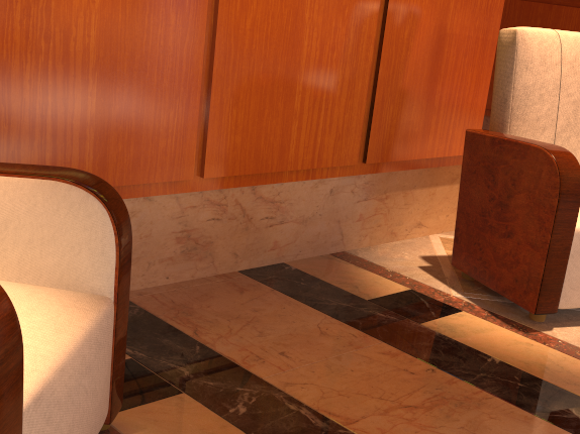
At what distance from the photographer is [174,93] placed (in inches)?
110

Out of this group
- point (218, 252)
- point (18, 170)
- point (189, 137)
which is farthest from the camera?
point (218, 252)

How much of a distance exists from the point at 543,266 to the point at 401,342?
1.92 ft

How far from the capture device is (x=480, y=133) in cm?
328

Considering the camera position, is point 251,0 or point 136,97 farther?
point 251,0

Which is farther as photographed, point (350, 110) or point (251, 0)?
point (350, 110)

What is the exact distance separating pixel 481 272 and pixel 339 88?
0.86 m

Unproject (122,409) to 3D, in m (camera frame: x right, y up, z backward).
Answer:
(-0.41, -0.47, -2.17)

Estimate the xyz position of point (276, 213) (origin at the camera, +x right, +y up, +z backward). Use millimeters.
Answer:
(-50, 13, -3301)

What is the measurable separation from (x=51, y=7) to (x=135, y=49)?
11.7 inches

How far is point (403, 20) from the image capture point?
344cm

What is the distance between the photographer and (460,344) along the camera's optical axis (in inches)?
110

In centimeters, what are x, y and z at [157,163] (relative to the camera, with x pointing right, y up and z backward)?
(-42, 17, -283)

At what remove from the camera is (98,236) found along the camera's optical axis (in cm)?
189

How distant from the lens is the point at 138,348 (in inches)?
99.0

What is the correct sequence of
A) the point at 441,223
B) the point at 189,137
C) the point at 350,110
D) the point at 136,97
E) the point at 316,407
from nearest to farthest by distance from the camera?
1. the point at 316,407
2. the point at 136,97
3. the point at 189,137
4. the point at 350,110
5. the point at 441,223

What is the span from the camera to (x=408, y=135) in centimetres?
365

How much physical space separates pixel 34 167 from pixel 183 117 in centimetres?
95

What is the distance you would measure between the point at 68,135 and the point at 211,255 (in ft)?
2.47

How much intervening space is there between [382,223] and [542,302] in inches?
36.0

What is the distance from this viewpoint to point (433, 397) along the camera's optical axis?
7.94ft

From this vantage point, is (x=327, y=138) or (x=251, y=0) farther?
(x=327, y=138)

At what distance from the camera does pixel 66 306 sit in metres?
1.80
